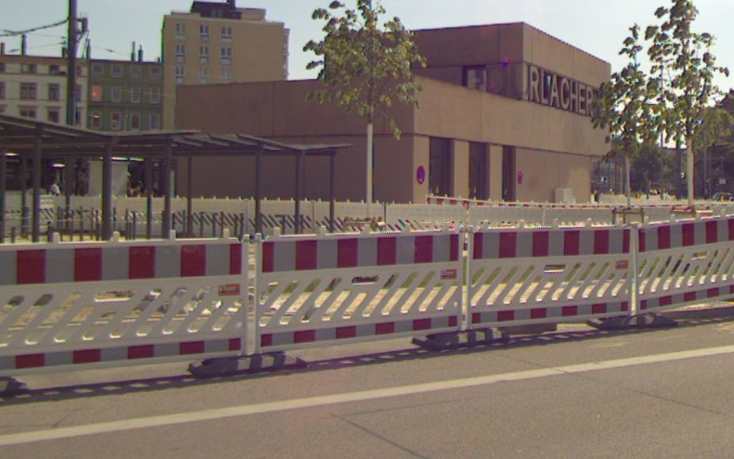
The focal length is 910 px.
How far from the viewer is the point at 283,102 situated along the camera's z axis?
95.6 feet

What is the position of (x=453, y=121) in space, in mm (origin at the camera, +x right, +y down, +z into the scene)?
(2833, -3397, 29536)

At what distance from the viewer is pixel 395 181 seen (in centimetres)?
2718

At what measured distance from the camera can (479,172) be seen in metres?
32.1

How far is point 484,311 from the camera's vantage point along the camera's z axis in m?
9.07

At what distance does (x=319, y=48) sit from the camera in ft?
49.7

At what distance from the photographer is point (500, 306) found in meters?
9.17

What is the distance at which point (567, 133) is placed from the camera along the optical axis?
40180 millimetres

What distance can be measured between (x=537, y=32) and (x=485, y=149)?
23.4 feet

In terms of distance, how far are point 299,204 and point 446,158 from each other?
6448 millimetres

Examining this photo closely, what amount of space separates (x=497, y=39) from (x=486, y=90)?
3985 mm

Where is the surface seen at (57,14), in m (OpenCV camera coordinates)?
(-9.34, -6.28, 28.27)

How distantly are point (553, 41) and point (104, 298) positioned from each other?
95.6 ft

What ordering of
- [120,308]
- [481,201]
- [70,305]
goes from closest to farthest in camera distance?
[120,308] → [70,305] → [481,201]

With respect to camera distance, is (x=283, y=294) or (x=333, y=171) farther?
(x=333, y=171)

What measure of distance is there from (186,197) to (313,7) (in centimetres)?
1229

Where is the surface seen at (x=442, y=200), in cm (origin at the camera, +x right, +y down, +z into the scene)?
(199, -75, 2386)

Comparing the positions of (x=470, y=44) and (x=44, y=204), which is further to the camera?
(x=470, y=44)

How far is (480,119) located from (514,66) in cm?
433

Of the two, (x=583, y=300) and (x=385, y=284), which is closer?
(x=583, y=300)

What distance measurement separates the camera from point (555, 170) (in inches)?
1525

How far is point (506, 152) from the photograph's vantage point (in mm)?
34265

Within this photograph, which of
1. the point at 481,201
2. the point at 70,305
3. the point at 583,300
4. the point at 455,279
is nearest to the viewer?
the point at 583,300
